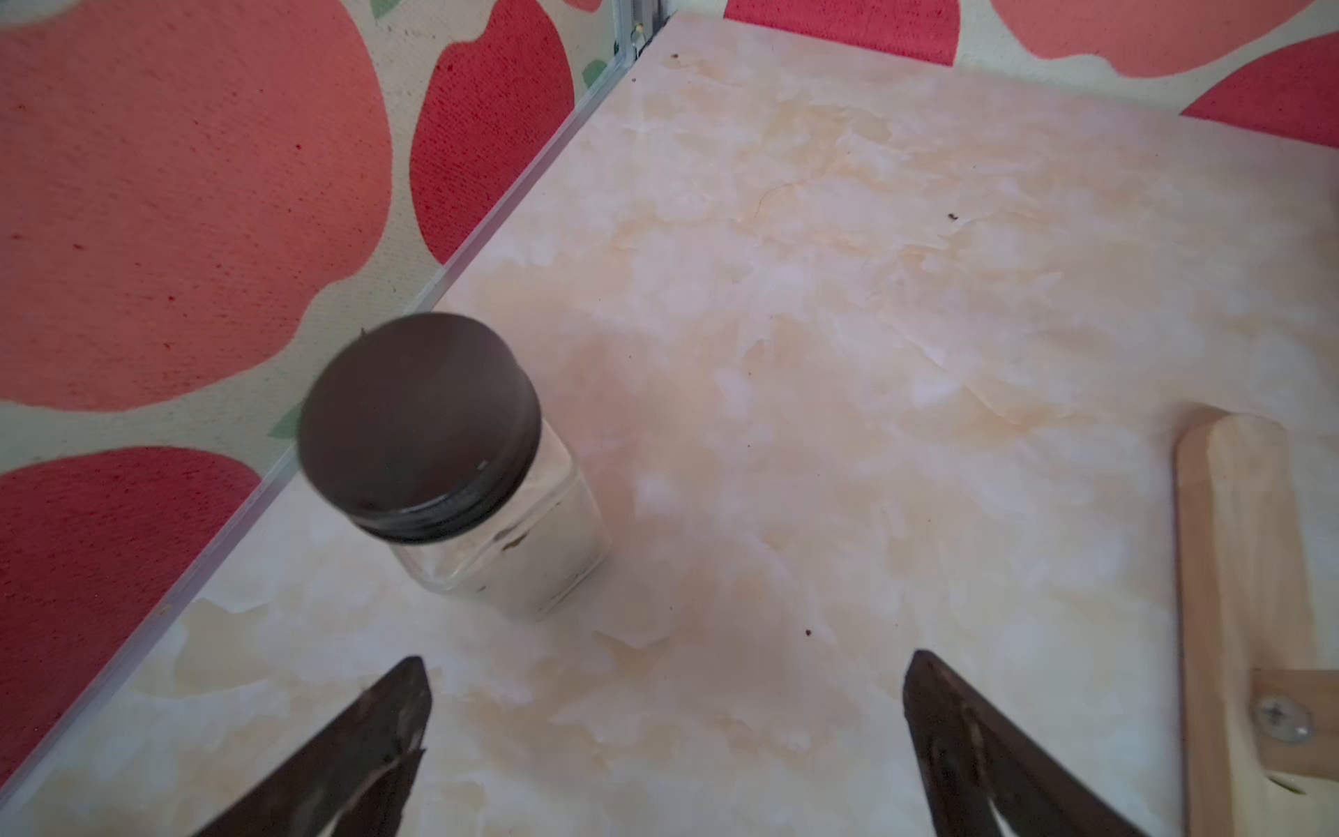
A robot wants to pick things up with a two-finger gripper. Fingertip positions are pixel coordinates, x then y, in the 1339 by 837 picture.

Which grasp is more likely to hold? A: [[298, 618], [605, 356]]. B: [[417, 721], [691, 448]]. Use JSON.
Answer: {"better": "A", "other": "slips"}

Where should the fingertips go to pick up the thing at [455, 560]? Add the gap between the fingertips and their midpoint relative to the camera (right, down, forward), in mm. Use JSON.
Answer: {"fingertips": [[347, 571], [572, 384]], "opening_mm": 65, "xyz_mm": [-47, 14, 115]}

